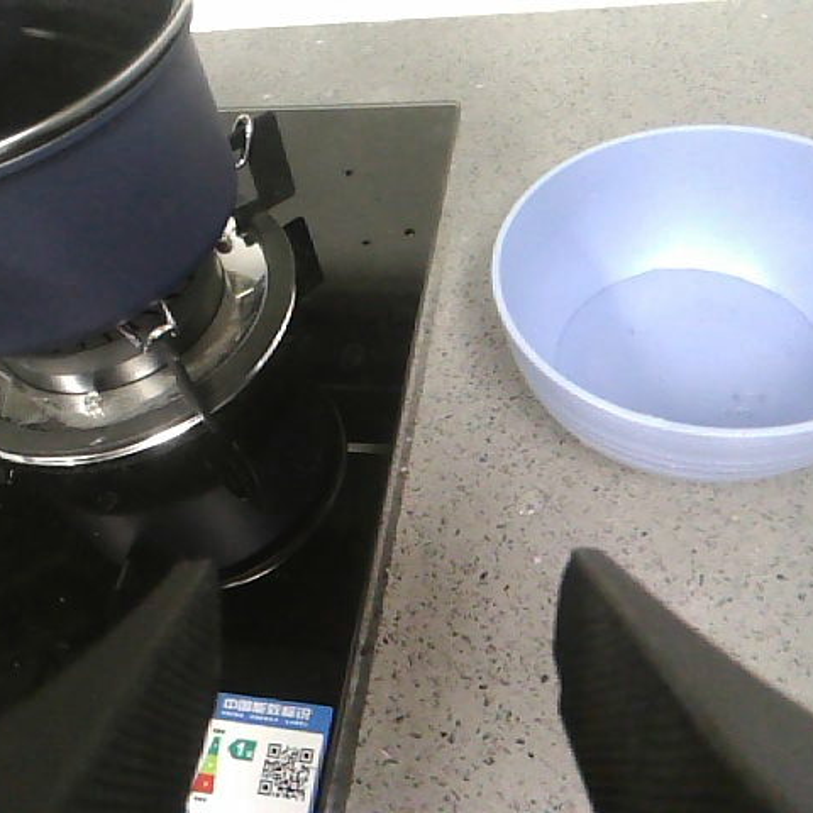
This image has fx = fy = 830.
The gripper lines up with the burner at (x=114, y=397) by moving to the left.
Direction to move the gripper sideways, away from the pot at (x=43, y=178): right.
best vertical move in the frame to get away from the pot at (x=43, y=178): down
